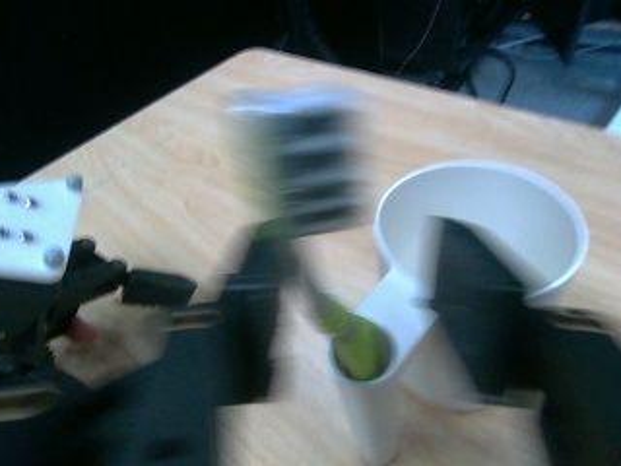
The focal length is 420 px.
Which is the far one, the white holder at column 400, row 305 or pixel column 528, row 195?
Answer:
That's pixel column 528, row 195.
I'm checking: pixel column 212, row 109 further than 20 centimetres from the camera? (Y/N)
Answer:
Y
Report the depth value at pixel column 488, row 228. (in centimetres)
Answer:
Close to 19.6 centimetres.
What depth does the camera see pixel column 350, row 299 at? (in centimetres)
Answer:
26.5 centimetres.
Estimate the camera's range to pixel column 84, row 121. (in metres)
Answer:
Pixel column 84, row 121 sits about 1.025 metres away.
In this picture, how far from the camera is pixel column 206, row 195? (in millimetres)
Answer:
357 millimetres from the camera.
